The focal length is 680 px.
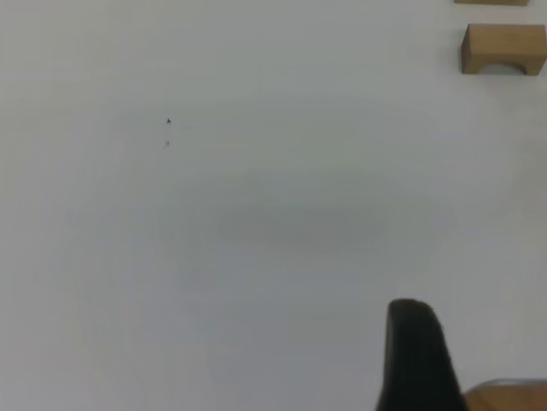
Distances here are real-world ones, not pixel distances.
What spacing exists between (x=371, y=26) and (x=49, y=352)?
0.369m

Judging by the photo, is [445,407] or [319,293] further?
[319,293]

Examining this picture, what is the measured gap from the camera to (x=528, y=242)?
498mm

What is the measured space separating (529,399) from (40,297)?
1070mm

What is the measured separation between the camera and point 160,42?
59.5 cm

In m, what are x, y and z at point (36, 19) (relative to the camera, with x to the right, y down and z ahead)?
(-0.210, -0.165, 0.613)

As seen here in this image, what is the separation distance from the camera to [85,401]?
1.530 feet

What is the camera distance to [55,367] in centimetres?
47.7

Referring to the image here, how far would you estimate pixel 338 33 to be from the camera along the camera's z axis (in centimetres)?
58.9

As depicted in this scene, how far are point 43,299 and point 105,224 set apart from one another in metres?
0.068

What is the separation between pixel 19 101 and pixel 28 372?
0.227 m

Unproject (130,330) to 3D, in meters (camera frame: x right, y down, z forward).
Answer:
(-0.100, 0.088, 0.486)

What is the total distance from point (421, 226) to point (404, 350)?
1.356 feet

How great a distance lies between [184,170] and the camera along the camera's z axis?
0.539 metres

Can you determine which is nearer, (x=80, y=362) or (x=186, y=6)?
(x=80, y=362)

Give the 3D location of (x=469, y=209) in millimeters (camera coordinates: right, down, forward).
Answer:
(148, 3, 511)

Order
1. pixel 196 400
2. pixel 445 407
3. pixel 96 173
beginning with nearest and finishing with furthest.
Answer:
pixel 445 407 < pixel 196 400 < pixel 96 173

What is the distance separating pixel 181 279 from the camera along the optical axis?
50.0cm

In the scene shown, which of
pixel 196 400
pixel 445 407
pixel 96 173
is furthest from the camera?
pixel 96 173

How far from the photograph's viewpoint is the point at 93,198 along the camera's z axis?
532 mm

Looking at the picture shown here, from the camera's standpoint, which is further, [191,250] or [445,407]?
[191,250]

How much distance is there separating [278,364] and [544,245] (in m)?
0.212

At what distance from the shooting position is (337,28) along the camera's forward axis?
0.593m
